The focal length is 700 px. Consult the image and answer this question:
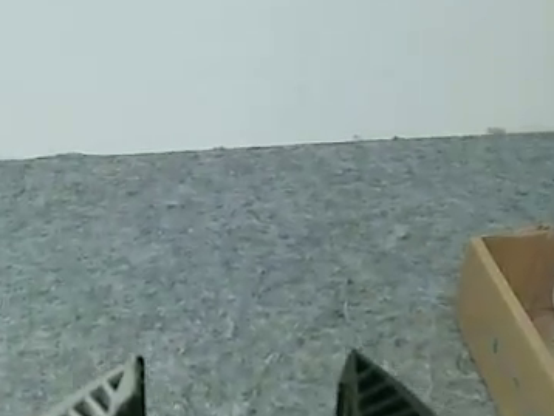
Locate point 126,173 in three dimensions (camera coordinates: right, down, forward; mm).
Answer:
(-121, -28, 556)

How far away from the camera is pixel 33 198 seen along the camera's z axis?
53.1 cm

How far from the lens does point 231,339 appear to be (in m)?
0.426

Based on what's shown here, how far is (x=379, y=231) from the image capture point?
0.504 m

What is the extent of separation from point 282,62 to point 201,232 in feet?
0.552

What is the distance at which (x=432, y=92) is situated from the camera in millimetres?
604

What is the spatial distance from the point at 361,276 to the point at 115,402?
37.1cm

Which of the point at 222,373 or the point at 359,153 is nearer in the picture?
the point at 222,373

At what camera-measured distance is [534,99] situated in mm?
612

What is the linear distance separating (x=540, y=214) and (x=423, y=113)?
140 millimetres

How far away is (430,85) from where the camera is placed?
60.1cm

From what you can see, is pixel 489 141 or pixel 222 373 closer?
pixel 222 373

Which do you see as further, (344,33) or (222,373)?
(344,33)

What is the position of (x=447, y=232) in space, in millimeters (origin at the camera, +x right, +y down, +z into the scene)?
(120, 18, 505)

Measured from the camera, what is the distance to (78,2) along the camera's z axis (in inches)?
21.61

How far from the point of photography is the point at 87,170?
560 mm

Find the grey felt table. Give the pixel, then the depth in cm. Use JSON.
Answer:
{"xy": [37, 285], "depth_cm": 46.1}

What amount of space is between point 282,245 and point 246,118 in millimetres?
158
